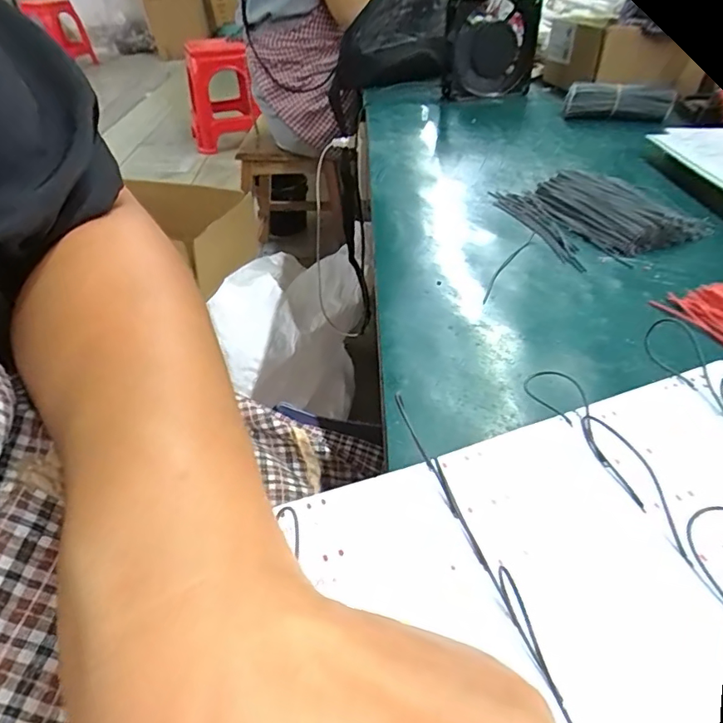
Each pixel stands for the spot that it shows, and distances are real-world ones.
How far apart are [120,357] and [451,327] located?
0.706ft

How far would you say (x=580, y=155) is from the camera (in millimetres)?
564

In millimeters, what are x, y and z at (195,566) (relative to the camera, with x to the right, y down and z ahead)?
(-35, 43, 109)

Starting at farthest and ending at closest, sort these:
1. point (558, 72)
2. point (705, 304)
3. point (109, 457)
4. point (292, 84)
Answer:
1. point (292, 84)
2. point (558, 72)
3. point (705, 304)
4. point (109, 457)

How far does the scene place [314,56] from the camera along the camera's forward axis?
121.9 cm

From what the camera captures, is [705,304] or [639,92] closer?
[705,304]

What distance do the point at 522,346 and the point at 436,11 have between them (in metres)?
0.937

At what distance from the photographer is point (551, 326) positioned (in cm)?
33.6

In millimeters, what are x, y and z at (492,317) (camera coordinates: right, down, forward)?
(88, -30, 350)

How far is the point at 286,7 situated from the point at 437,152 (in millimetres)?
804

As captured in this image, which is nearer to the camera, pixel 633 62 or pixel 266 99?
pixel 633 62

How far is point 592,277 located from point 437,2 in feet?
2.905

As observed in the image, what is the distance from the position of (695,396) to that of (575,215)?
0.242 m

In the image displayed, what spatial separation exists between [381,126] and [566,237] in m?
0.330

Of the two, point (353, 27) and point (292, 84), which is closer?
point (353, 27)

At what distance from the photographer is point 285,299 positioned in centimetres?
111.2

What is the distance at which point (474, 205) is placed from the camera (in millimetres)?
489

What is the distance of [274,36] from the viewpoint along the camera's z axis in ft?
3.869

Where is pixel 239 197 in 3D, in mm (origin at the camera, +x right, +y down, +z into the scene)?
(-292, -393, 1250)

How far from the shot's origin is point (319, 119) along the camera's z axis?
1.219 metres

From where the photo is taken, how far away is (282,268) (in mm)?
1309

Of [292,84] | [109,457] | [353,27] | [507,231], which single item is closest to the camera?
[109,457]

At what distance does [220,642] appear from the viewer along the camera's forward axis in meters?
0.099
